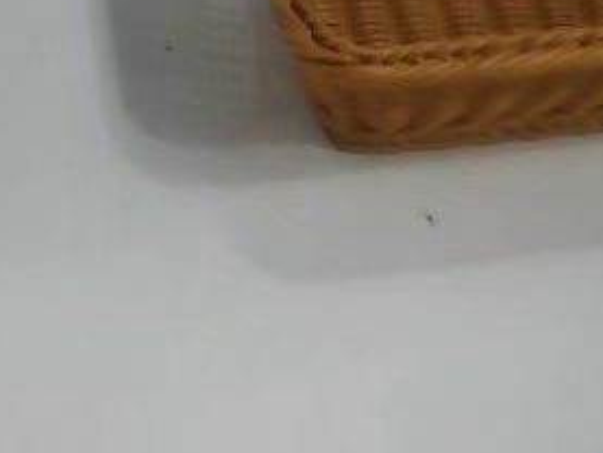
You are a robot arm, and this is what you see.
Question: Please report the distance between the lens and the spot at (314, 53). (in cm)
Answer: It's roughly 37.5 cm from the lens.

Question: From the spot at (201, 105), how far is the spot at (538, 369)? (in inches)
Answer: Close to 6.7 in.

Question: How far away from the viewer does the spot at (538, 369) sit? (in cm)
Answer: Roughly 39.1 cm.

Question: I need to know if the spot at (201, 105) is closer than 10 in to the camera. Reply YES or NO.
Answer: NO.

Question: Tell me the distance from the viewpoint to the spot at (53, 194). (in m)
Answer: Around 0.421 m.

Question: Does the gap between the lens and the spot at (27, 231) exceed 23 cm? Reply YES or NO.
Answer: YES.

